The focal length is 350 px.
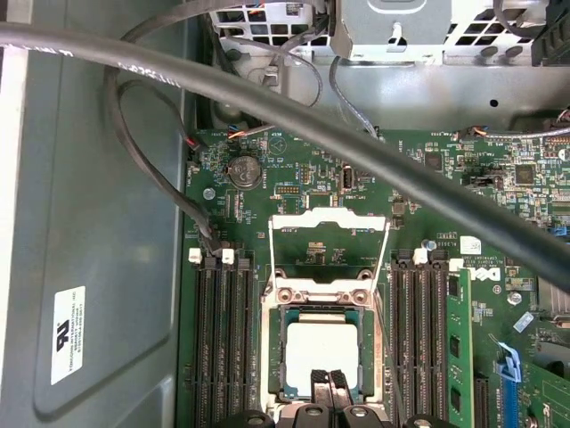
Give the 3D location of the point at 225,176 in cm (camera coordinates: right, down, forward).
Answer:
(-3.9, -2.8, 23.0)

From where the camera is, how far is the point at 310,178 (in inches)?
9.06

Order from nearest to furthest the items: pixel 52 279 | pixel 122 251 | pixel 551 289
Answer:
pixel 52 279 < pixel 122 251 < pixel 551 289

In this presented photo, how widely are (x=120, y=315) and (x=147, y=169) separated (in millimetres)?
66

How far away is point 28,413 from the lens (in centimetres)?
10.3

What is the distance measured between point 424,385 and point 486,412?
3.7 centimetres

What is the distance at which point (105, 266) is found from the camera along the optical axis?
14.4cm

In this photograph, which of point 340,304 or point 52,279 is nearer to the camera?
point 52,279

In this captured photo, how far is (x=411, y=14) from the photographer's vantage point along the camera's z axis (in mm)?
152

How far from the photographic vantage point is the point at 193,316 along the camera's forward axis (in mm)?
225

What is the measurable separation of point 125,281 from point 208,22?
17.9cm

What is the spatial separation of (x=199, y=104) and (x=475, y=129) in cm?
18.3

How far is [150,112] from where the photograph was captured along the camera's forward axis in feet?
0.600

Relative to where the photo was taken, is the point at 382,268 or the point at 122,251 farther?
the point at 382,268

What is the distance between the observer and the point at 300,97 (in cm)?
25.2

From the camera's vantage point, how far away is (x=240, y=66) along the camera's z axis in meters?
0.259

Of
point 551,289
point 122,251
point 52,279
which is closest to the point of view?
point 52,279

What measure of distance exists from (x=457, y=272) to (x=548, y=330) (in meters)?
0.074

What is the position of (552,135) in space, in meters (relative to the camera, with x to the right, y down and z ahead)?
(0.173, -0.054, 0.225)

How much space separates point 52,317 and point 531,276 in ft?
0.826

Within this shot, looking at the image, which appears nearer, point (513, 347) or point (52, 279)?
point (52, 279)

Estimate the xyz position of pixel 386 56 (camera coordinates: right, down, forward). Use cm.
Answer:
(4.6, -7.3, 15.8)

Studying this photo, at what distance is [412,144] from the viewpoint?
0.229 metres
